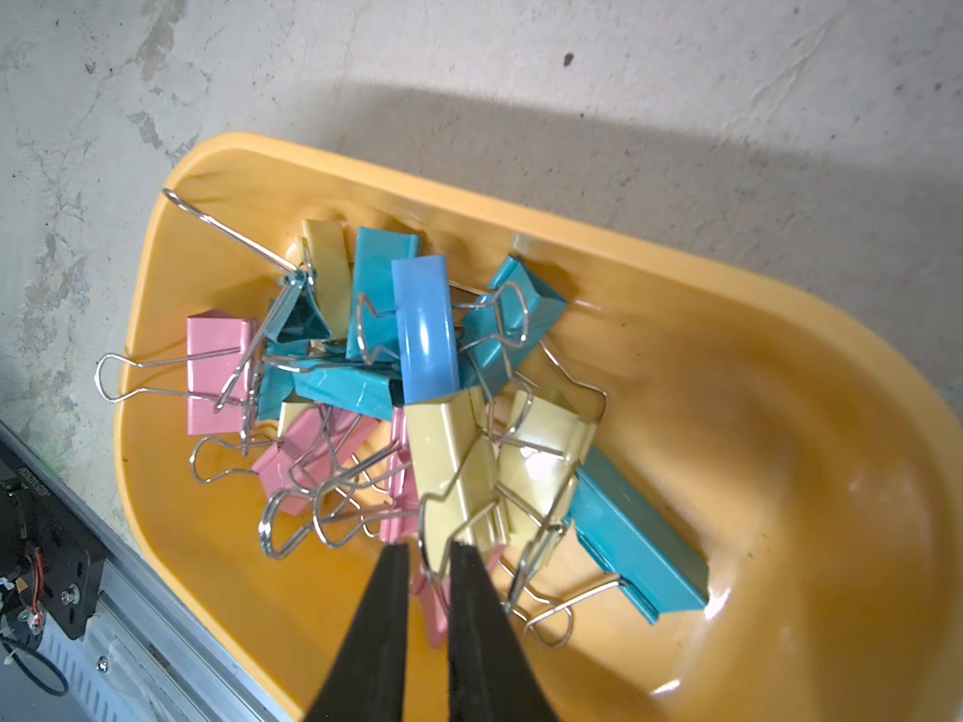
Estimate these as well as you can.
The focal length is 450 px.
Which side of the pink clip near (216, 333) is the inner side, facing the blue clip near (636, 546), in the image, left or right?

Right

If the camera photo were rotated 360 degrees, which side of the teal clip near (379, 245) would the pink clip near (216, 333) appear on: left or right?

Left

Viewed upside down, would the blue clip near (636, 546) look lower in the photo than the teal clip near (379, 245)?

No

If you stuck a marker halfway between the teal clip near (379, 245) and the blue clip near (636, 546), which side of the marker would the teal clip near (379, 245) be on, right or left?

Left

